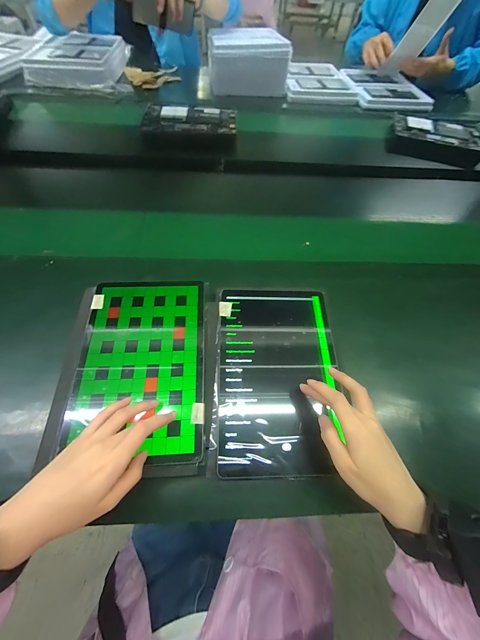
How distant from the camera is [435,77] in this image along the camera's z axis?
0.867 meters

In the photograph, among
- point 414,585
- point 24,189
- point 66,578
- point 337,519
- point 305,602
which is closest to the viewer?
point 414,585

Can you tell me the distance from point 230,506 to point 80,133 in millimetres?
1061

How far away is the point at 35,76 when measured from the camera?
29.16 inches

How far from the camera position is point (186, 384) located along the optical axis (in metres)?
0.323

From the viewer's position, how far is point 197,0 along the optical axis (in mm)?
696

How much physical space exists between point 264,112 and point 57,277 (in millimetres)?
866

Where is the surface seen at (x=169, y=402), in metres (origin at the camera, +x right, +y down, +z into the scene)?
(-0.091, 0.106, 0.313)

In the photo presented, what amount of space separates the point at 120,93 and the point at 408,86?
980 mm

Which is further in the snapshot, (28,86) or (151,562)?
(28,86)

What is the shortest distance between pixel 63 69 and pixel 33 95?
0.124 meters

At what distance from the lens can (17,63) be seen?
0.758 metres

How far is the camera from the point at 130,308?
367 mm

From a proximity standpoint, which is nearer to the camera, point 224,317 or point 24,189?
point 224,317

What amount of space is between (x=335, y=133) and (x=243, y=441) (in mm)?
970

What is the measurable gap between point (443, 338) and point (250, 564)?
49.6 cm

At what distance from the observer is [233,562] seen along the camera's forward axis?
36.3cm

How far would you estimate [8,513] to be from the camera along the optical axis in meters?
0.200

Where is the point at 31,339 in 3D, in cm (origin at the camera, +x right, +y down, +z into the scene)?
(-32.6, 3.1, 38.3)

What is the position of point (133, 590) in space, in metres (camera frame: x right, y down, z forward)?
(-0.159, 0.404, 0.365)

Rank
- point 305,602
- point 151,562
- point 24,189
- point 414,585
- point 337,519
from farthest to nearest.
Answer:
point 337,519 → point 24,189 → point 151,562 → point 305,602 → point 414,585

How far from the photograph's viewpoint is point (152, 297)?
37.8cm

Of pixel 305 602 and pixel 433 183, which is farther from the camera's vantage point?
pixel 433 183
